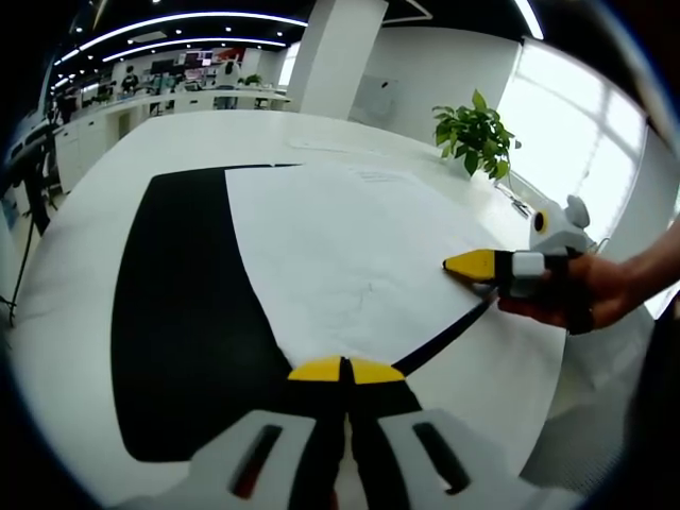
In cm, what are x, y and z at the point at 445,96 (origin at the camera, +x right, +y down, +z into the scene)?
(125.7, -194.3, 201.3)

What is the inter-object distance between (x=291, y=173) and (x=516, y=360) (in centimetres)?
35.6

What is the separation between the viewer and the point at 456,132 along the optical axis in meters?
0.688

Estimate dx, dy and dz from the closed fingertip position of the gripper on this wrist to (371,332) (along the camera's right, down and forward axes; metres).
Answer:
(0.015, -0.008, 0.025)

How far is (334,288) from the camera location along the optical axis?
0.527ft

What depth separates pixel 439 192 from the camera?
0.449 m

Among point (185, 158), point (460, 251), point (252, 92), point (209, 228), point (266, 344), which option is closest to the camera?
point (266, 344)

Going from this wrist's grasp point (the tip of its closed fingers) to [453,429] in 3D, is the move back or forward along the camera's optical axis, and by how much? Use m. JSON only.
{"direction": "back", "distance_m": 0.069}

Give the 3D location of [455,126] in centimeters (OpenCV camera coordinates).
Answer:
(44.0, -50.1, 69.2)

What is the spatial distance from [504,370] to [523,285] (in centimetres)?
8.0

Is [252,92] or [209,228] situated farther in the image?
[252,92]

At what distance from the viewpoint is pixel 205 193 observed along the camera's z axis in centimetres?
21.3

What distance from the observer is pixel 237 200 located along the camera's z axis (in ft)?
0.710

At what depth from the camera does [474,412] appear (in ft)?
0.357

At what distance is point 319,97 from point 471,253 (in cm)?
289.9

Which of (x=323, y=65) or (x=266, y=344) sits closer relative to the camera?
(x=266, y=344)

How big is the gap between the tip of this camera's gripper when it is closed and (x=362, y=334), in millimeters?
25

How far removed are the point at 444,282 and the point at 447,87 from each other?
2962mm

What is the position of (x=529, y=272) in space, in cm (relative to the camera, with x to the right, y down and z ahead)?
(16.3, 1.5, 14.5)

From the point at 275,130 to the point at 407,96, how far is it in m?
2.835

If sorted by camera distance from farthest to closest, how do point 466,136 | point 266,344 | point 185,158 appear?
point 466,136
point 185,158
point 266,344

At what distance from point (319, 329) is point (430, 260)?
13.8 cm

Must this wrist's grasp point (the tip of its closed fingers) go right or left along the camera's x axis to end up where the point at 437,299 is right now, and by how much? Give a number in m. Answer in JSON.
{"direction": "right", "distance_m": 0.076}

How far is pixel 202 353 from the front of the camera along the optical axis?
10.0cm

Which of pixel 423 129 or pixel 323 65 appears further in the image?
pixel 423 129

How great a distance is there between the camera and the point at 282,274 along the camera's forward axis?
0.159 metres

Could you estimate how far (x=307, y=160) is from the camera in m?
0.366
